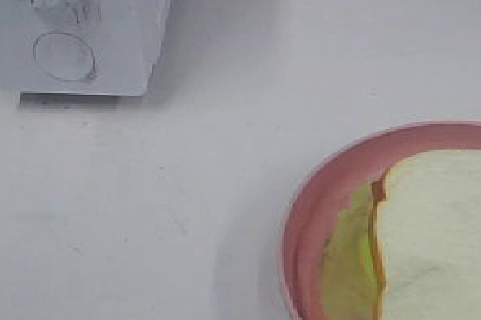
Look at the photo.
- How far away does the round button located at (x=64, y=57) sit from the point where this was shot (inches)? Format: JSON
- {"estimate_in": 19.5}
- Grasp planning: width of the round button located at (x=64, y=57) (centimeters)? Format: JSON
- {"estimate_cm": 3.5}
